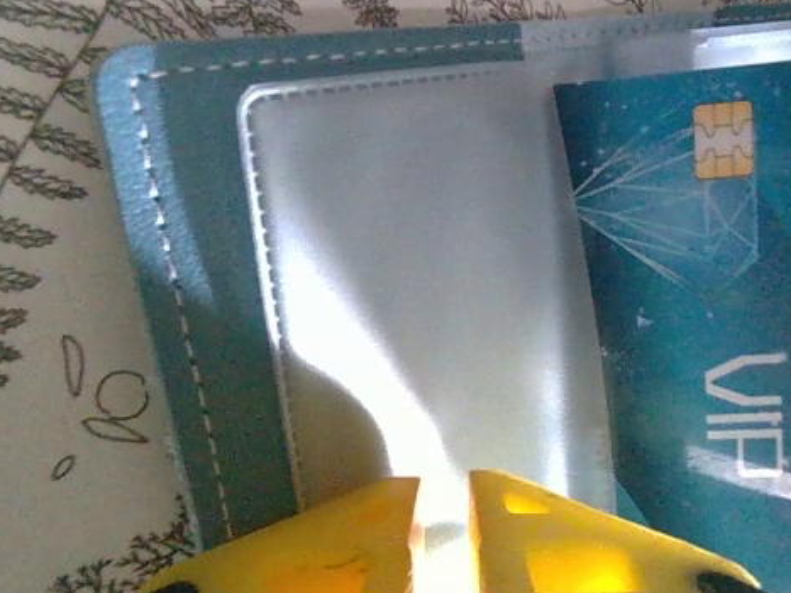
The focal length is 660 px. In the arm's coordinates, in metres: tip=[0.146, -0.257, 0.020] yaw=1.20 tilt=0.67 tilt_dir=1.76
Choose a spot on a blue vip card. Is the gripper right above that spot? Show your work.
Blue vip card: pixel (734, 368)
Going straight down, the gripper lands at: (426, 492)
Offset right in the image ≈ 0.045 m
Offset up in the image ≈ 0.016 m
Image right, in the arm's axes = (cos(yaw), sin(yaw)) = (cos(1.20), sin(1.20)) = (0.362, 0.932)
Image up, in the arm's axes = (-sin(yaw), cos(yaw)) = (-0.932, 0.362)
Move = offset right × image right + offset up × image up = 0.045 × (0.362, 0.932) + 0.016 × (-0.932, 0.362) = (0.001, 0.048) m
New position = tip + move = (0.146, -0.257) + (0.001, 0.048) = (0.147, -0.209) m
Distance to move = √(0.001² + 0.048²) = 0.048 m
Lined up (within 0.02 m)? 0.048 ≥ 0.02, so no
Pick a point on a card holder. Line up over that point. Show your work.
Card holder: pixel (210, 283)
Going straight down, the gripper lands at: (426, 492)
Offset right in the image ≈ -0.030 m
Offset up in the image ≈ 0.035 m
Image right, in the arm's axes = (cos(yaw), sin(yaw)) = (cos(1.20), sin(1.20)) = (0.362, 0.932)
Image up, in the arm's axes = (-sin(yaw), cos(yaw)) = (-0.932, 0.362)
Move = offset right × image right + offset up × image up = -0.030 × (0.362, 0.932) + 0.035 × (-0.932, 0.362) = (-0.043, -0.015) m
New position = tip + move = (0.146, -0.257) + (-0.043, -0.015) = (0.103, -0.272) m
Distance to move = √((-0.043)² + (-0.015)²) = 0.046 m
Lined up already (within 0.02 m)? 0.046 ≥ 0.02, so no
